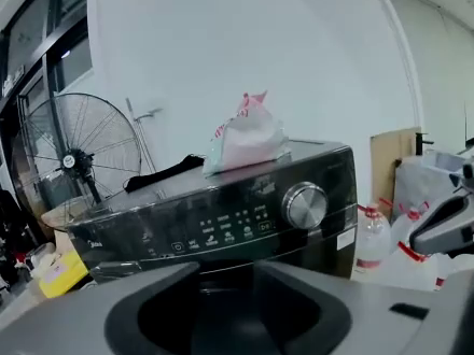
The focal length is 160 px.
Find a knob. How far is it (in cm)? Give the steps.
Pixel: (305, 202)
Edges: (291, 225), (317, 186)
Apparent size = sqrt((317 - 291)^2 + (225 - 186)^2) = 47 px
True size ≈ 6.3 cm
Distance from the camera = focal length * true size / apparent size = 160 * 6.3 / 47 = 21.4 cm
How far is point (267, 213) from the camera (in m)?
0.224
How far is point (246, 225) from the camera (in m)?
0.229
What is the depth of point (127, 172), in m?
0.994
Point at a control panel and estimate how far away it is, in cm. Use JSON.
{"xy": [212, 227], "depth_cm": 23.2}
